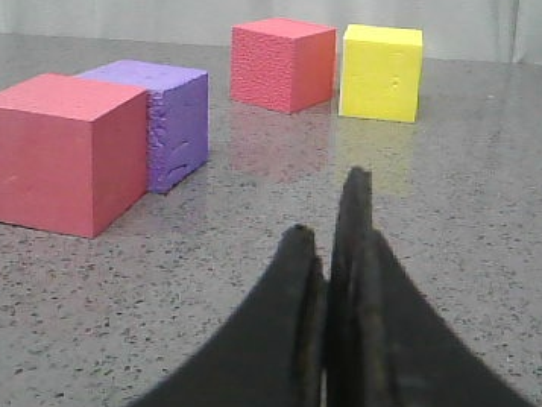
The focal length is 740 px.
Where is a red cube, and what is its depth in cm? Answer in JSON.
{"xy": [284, 58], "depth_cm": 56.4}
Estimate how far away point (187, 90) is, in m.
0.43
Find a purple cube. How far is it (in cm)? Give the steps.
Position in the image: (176, 88)
Edges: (135, 61), (198, 165)
Size in the image = √((198 − 135)² + (165 − 61)²) = 122 px
True size ≈ 7.3 cm
Depth = focal length × true size / size in the image = 740 × 7.3 / 122 = 44.3 cm
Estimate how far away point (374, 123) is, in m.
0.57
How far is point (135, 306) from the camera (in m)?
0.31
